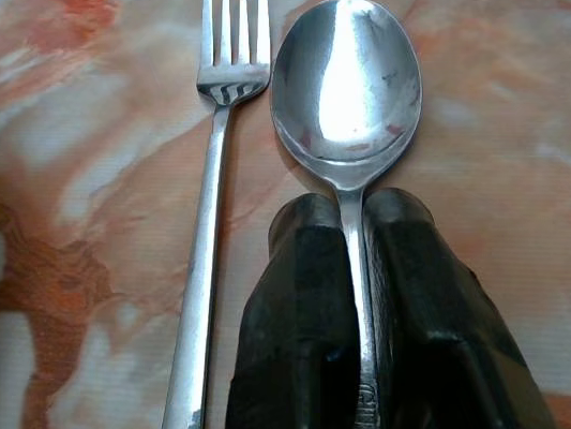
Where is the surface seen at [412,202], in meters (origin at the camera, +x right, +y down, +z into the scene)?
(0.030, -0.003, 0.101)

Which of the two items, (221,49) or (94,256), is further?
(221,49)

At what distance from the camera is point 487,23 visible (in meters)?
0.144

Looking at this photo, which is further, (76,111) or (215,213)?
(76,111)

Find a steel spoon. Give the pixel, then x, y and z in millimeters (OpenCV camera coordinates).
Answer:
[345,84], at (17, -37, 123)

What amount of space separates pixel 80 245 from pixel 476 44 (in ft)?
0.443

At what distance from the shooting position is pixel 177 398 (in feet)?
0.295

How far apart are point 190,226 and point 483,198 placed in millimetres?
75

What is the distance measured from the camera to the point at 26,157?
0.134m

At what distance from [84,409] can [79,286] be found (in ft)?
0.098

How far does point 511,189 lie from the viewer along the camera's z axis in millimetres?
110

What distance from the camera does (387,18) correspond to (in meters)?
0.129

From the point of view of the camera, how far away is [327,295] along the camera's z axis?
0.065m

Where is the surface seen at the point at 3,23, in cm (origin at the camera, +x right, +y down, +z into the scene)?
(-11.6, -7.9, 17.5)

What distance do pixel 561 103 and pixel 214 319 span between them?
11.4 cm

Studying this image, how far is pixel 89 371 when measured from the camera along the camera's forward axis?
9.7 cm

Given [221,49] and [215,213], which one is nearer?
[215,213]

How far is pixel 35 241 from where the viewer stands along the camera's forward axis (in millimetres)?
117
